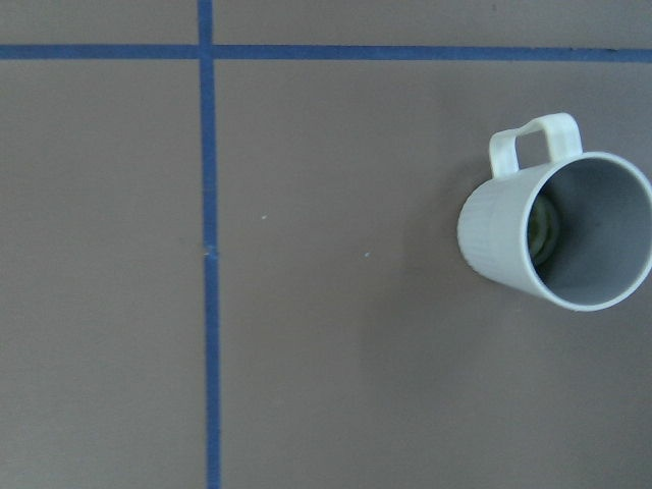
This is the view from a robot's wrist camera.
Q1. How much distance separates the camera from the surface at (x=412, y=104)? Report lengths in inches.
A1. 12.4

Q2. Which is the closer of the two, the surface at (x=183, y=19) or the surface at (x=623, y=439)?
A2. surface at (x=183, y=19)

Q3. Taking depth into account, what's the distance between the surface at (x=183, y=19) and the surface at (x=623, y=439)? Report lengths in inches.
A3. 16.7

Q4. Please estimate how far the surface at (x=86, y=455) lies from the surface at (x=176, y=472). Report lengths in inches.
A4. 2.3

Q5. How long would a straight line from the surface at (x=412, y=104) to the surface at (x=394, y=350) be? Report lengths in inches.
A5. 6.6

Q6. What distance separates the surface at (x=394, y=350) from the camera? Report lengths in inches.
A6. 12.9

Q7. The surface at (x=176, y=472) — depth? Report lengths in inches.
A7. 12.5

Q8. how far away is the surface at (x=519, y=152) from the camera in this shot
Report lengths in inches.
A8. 12.8

